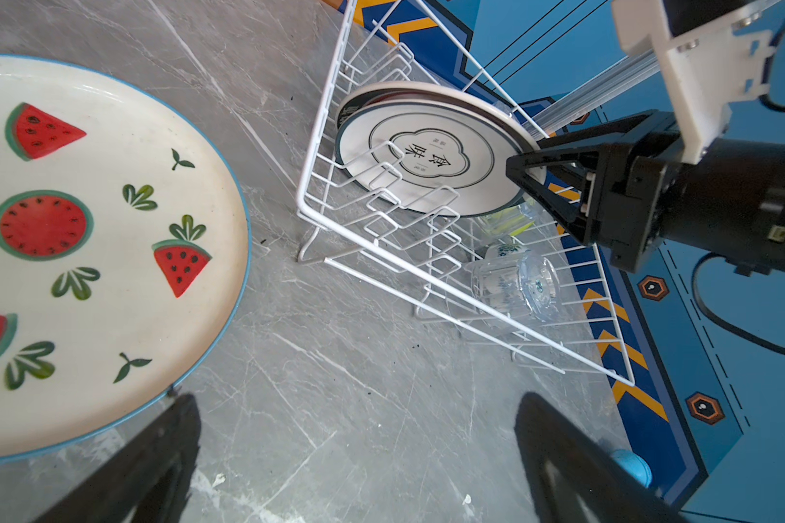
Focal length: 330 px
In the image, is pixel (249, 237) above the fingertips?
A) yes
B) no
A) yes

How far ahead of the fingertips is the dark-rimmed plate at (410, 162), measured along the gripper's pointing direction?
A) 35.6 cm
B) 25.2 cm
B) 25.2 cm

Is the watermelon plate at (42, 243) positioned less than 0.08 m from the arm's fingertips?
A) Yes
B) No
B) No

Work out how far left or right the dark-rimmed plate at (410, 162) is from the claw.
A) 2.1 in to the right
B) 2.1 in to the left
A) 2.1 in to the right

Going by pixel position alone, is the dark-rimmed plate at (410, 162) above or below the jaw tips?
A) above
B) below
A) above

